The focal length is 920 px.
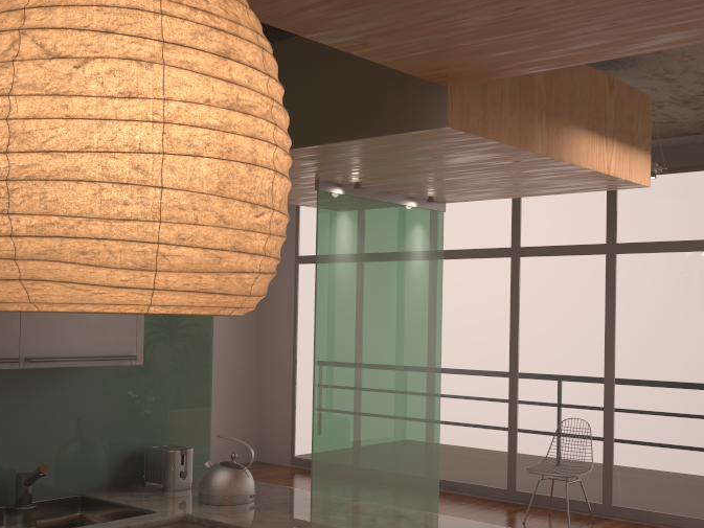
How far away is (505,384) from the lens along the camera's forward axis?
29.3 ft

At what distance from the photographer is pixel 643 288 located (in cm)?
804

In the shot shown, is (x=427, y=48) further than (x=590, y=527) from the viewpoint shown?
No

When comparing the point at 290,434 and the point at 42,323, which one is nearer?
the point at 42,323

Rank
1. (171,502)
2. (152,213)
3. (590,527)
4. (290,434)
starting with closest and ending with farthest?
(152,213) → (171,502) → (590,527) → (290,434)

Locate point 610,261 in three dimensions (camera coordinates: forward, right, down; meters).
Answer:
(8.27, 2.35, -0.02)

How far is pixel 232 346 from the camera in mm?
11055

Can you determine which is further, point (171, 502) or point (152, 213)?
point (171, 502)

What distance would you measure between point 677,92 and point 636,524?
3.80 meters

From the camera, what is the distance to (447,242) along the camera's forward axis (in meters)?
9.53

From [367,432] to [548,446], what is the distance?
10.3 feet

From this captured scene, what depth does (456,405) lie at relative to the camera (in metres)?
9.32

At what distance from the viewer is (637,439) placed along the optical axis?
7982 mm

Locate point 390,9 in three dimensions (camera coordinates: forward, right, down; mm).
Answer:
(3113, 132, -846)

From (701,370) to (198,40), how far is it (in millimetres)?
7400

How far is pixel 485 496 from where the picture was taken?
29.6 feet

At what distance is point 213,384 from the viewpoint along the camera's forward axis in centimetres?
1083

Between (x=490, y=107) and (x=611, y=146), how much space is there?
4.15ft

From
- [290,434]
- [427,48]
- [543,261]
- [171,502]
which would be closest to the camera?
[427,48]

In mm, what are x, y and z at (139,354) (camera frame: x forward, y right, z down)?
(4282, -968, 418)

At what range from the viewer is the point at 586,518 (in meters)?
8.13

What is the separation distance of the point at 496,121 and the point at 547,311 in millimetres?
4581

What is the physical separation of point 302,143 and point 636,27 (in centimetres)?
197
